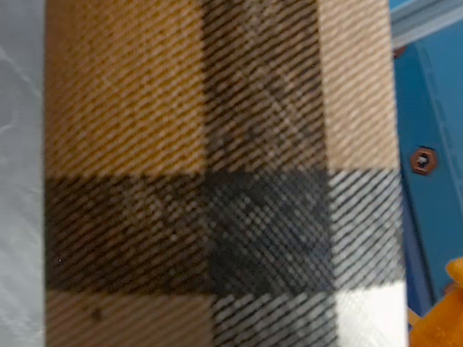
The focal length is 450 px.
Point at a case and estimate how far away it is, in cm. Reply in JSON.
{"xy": [222, 105], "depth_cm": 6.5}
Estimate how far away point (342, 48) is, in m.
0.07
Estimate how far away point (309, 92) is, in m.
0.07
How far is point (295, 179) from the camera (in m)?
0.07
